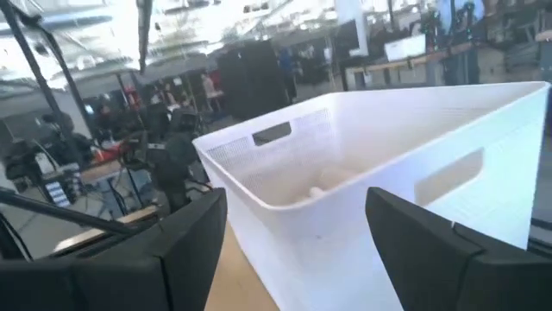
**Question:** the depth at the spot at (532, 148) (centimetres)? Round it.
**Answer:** ~26 cm

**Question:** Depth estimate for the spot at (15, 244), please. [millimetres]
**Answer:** ~605 mm

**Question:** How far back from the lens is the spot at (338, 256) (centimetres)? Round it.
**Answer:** ~19 cm

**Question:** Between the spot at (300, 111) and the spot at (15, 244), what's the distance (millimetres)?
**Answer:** ~683 mm

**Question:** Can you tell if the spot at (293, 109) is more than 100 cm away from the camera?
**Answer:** no

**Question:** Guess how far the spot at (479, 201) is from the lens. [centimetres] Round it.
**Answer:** ~24 cm

